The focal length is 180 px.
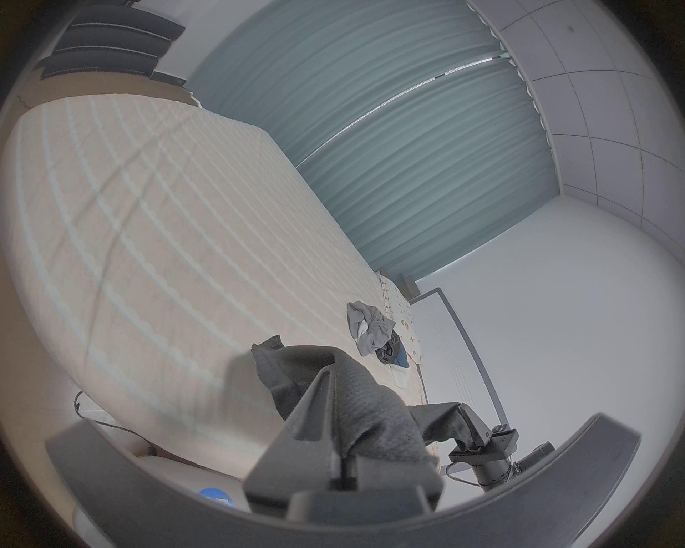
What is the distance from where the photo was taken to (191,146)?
39.2 centimetres

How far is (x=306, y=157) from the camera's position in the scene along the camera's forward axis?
145.3 centimetres

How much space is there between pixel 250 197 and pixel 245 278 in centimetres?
32.6

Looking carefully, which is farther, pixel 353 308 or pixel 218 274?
pixel 353 308

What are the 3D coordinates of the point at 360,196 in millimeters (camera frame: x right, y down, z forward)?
(180, -708, 1615)

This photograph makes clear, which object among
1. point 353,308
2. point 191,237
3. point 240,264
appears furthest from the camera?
point 353,308

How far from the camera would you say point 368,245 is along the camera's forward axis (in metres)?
1.865

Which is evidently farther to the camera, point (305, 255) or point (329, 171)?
point (329, 171)

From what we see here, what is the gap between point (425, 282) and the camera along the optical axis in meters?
1.936

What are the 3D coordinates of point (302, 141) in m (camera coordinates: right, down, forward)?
(-0.341, -1.149, 1.380)

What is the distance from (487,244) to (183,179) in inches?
94.87

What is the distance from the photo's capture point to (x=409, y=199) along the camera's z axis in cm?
159.6

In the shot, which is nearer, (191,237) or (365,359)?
(191,237)

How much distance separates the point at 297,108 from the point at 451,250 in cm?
203.9

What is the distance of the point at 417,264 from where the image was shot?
194.5 cm

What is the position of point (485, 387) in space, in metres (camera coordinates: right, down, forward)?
(0.872, 0.695, 0.826)

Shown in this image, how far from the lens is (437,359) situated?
3.881ft

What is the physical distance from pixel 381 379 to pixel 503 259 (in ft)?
5.460

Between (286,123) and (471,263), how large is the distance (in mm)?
2216

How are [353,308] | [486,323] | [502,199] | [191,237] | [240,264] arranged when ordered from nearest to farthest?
[191,237] < [240,264] < [353,308] < [486,323] < [502,199]

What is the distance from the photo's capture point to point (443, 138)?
1271mm

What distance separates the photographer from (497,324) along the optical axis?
107.4 centimetres

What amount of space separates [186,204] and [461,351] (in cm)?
160.3
